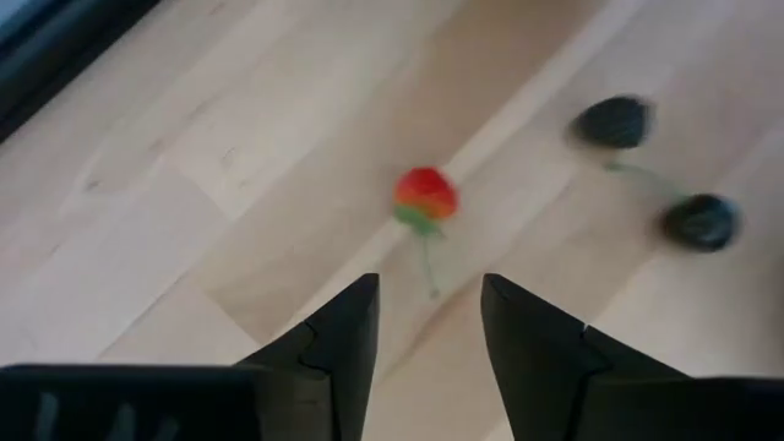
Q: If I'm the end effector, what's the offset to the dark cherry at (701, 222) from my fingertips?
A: 11.4 centimeters right, 0.2 centimeters up, 5.4 centimeters forward
